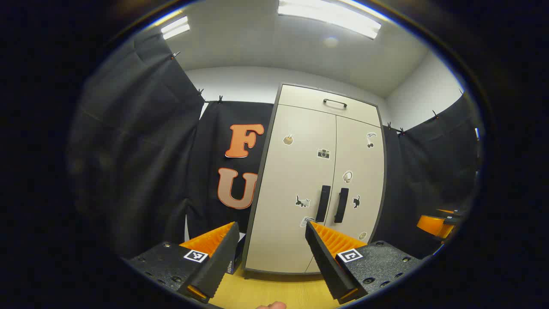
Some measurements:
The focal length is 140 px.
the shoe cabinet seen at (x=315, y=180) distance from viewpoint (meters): 0.471
